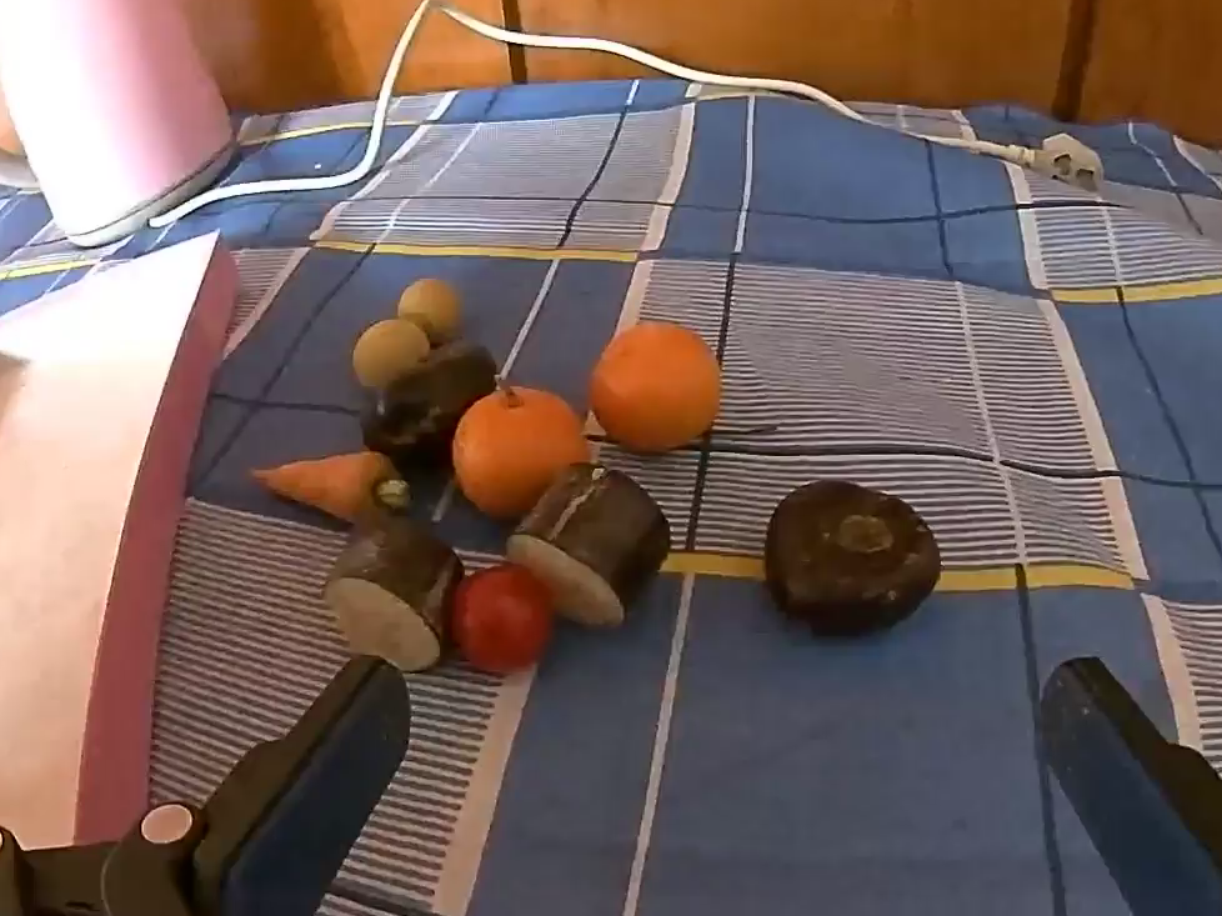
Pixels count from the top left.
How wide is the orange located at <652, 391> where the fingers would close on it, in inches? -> 1.5 in
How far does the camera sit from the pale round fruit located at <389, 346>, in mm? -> 253 mm
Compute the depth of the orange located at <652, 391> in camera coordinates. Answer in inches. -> 8.8 in
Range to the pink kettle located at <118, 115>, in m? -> 0.330 m
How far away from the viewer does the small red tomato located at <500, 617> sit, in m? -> 0.173 m
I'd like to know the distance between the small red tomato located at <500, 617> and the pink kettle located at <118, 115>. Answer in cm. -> 42.5 cm
